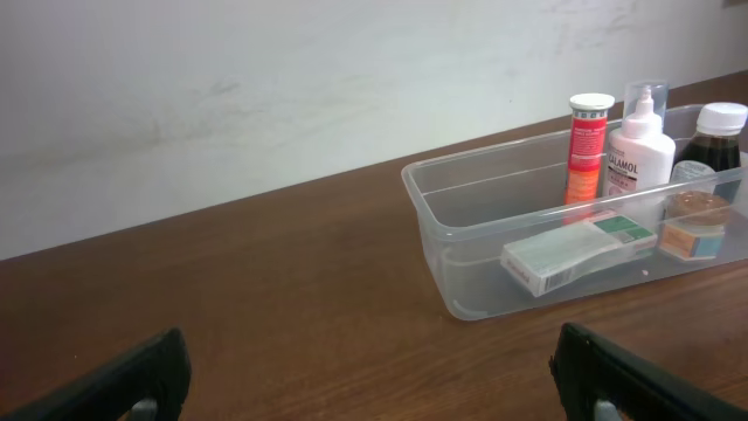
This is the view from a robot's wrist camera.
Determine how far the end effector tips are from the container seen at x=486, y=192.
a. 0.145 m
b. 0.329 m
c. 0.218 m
b. 0.329 m
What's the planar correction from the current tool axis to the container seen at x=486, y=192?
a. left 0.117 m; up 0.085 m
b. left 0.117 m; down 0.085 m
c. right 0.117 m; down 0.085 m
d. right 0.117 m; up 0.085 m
c. right 0.117 m; down 0.085 m
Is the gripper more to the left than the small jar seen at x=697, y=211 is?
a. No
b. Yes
b. Yes
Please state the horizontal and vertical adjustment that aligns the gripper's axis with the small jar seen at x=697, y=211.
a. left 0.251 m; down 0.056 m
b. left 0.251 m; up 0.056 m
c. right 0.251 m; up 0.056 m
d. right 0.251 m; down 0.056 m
d. right 0.251 m; down 0.056 m
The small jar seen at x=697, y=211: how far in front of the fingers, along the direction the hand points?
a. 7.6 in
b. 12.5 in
a. 7.6 in
